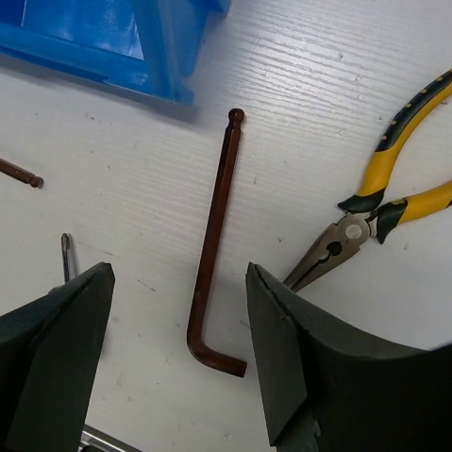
Was the camera aimed too far right to have the yellow plier handle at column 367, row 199 centred? -> no
If the aim is to nudge the brown hex key at column 208, row 357 so it ends up further from the yellow plier handle, should the gripper contact the brown hex key at column 208, row 357 on its right or left side from the camera's perspective? -> right
